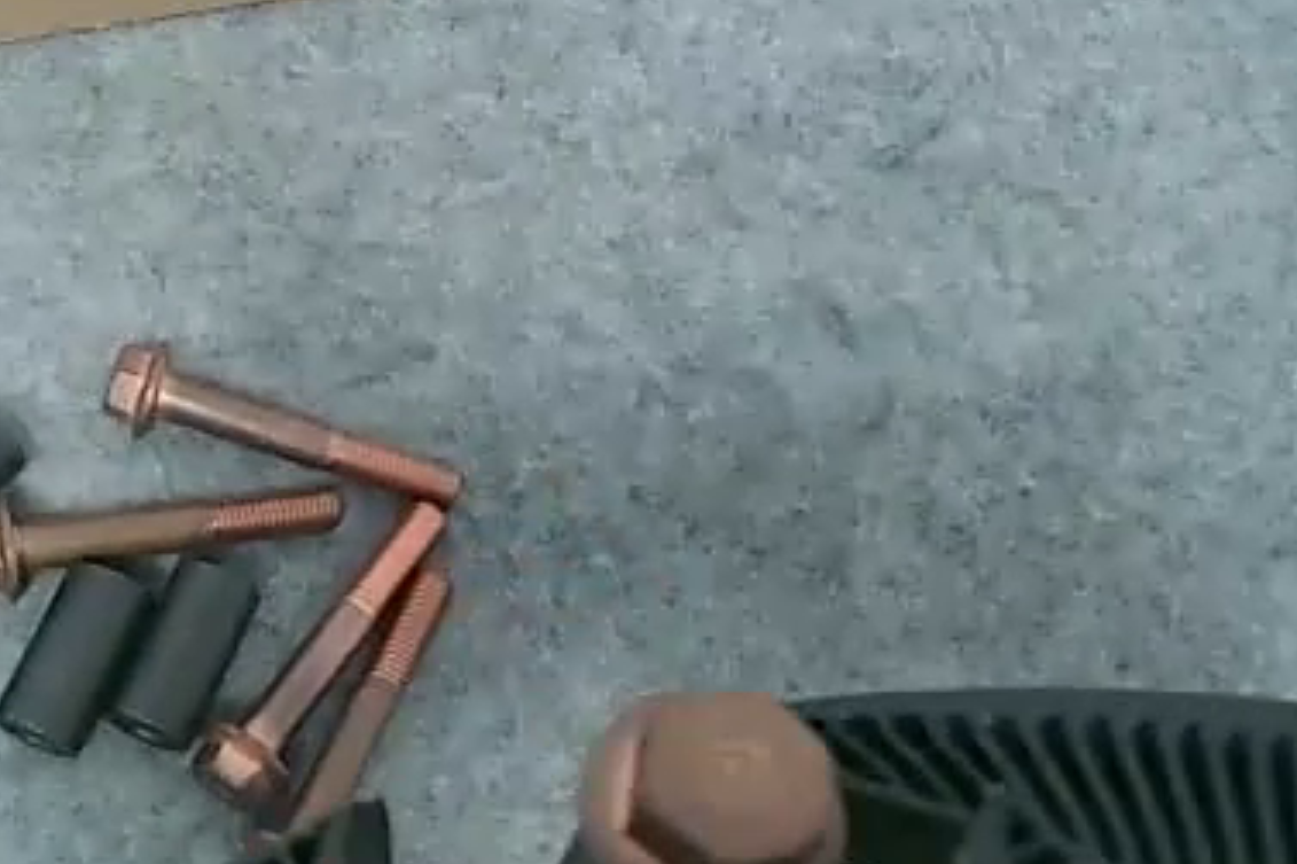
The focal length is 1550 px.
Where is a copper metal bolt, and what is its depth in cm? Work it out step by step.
Position in the image: (239, 755)
Edge pixels: (223, 797), (375, 552)
Size in the image = sqrt((375 - 223)^2 + (797 - 552)^2) = 288 px
Physical size: about 5.7 cm
Distance = focal length * physical size / size in the image = 1550 * 5.7 / 288 = 30.7 cm
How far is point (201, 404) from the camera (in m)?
0.31
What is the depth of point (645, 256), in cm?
35.4
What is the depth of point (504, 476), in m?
0.33
